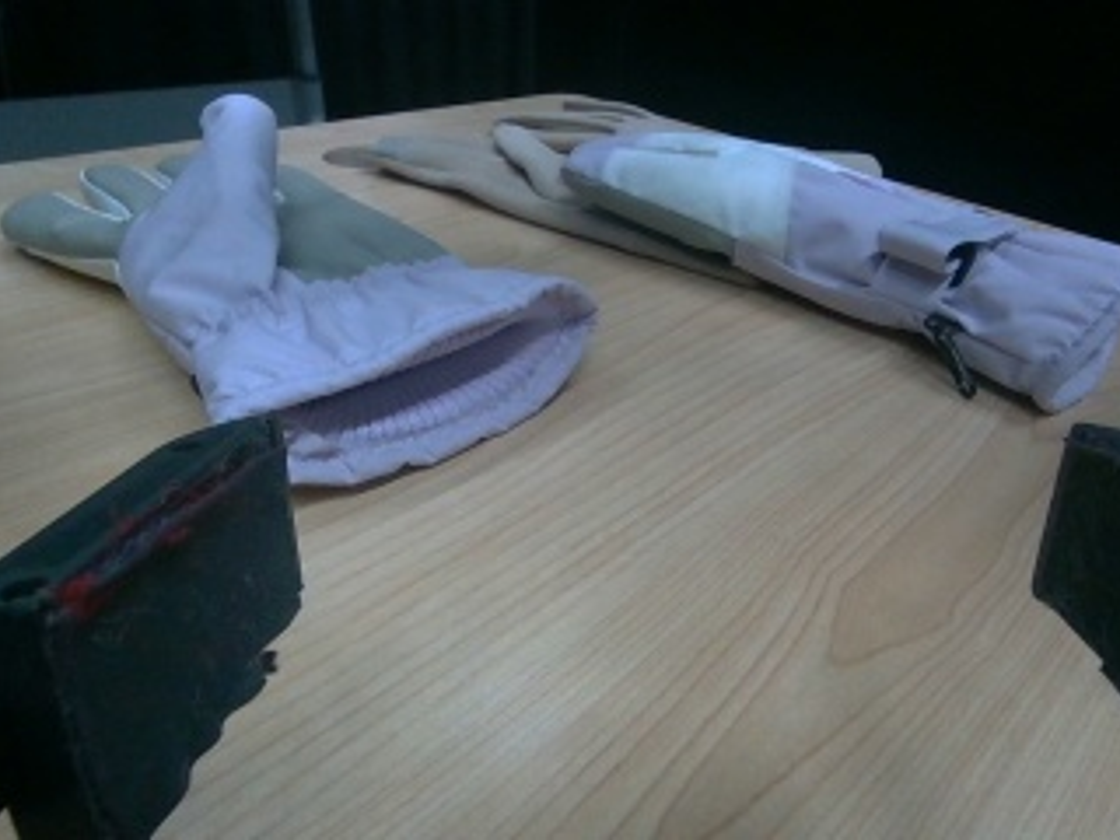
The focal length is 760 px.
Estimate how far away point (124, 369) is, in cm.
24.2
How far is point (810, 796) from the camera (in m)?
0.138
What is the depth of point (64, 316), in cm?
26.9
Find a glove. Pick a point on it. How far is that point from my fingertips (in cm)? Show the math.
Where the fingertips would meet: pixel (659, 471), depth ≈ 11.4 cm
Glove: pixel (1020, 295), depth ≈ 25.3 cm
Forward = object depth − fingertip depth = 25.3 − 11.4 = 13.9 cm
Right of the fingertips ≈ 13.3 cm
Down from the fingertips ≈ -4.9 cm
Straight-line distance = √(forward² + right² + down²) = √(13.9² + 13.3² + (-4.9)²) = 19.9 cm
